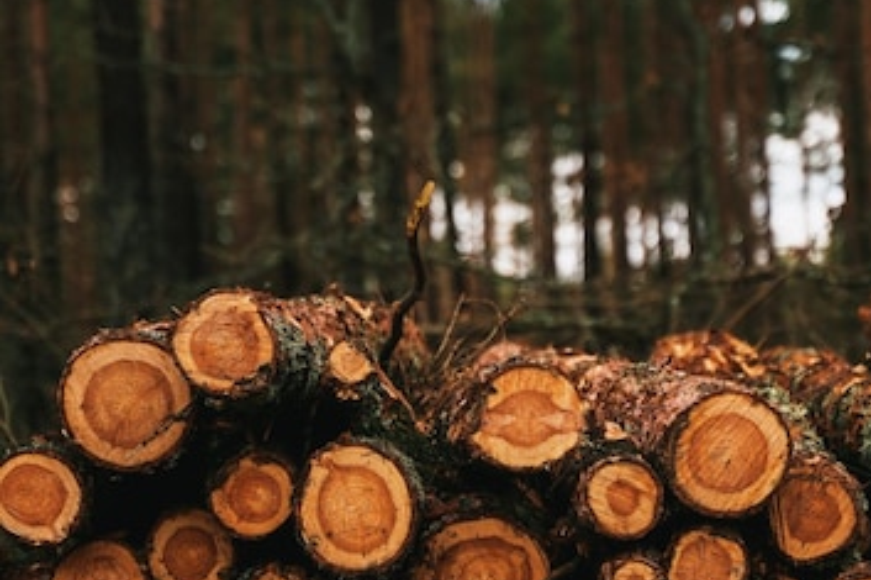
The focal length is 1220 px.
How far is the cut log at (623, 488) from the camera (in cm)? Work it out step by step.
Opposite edges: (618, 445), (618, 542)
Physical size ≈ 25.5 cm
Apparent size = 542 - 445 = 97 px
Depth = focal length × physical size / apparent size = 1220 × 25.5 / 97 = 320.7 cm
